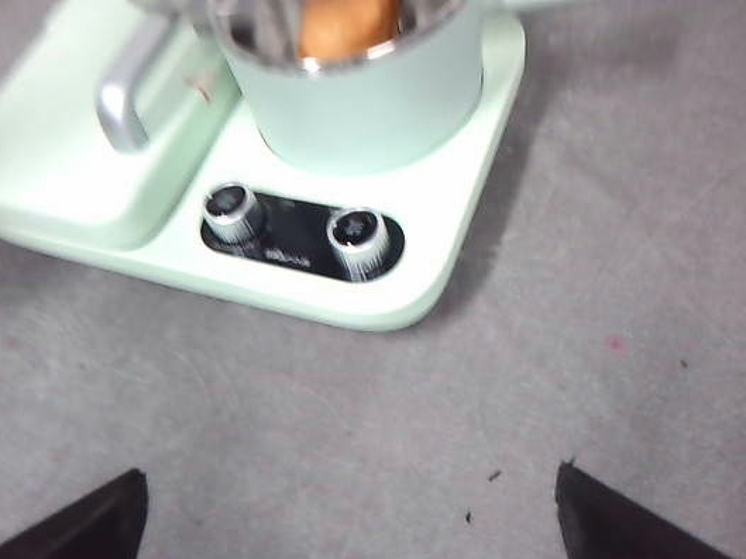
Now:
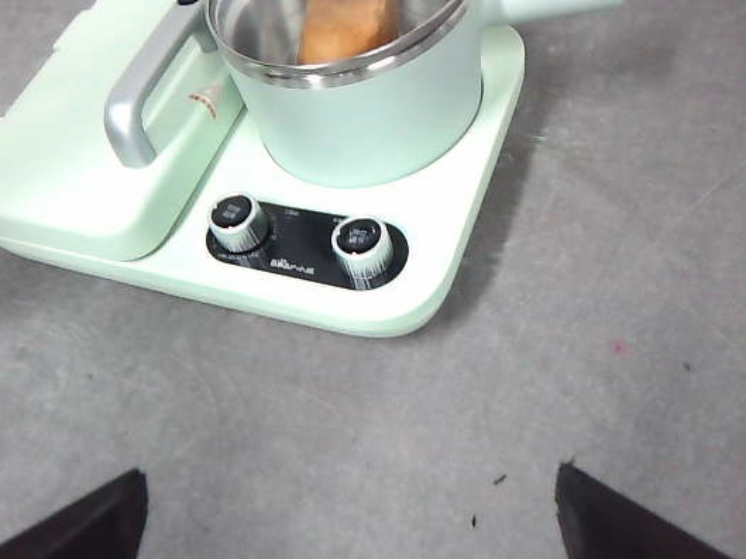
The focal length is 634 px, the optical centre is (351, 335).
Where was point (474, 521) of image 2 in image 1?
[469, 517]
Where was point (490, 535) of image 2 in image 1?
[484, 531]
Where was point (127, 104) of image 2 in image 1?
[119, 89]
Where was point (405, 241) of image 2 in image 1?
[402, 234]
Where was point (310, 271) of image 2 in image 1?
[306, 263]
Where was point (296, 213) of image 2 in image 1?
[292, 204]
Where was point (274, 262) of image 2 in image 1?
[269, 253]
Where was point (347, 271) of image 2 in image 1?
[343, 263]
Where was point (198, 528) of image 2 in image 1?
[190, 521]
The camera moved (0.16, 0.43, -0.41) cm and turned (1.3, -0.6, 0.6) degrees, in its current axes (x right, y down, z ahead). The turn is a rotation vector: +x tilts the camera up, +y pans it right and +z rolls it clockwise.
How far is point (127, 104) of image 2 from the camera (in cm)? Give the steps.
In image 1: (119, 89)
Lens distortion: small
Without the rotation = (119, 89) rotated by (-1.3, 0.6, -0.6) degrees = (126, 109)
Shift in y = 109 − 104 = 5 px, too small to triangulate
Depth ≈ 38.9 cm
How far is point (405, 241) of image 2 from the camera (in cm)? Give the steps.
In image 1: (402, 234)
Lens distortion: small
Without the rotation = (402, 234) rotated by (-1.3, 0.6, -0.6) degrees = (408, 248)
Shift in y = 248 − 241 = 7 px, too small to triangulate
Depth ≈ 37.7 cm
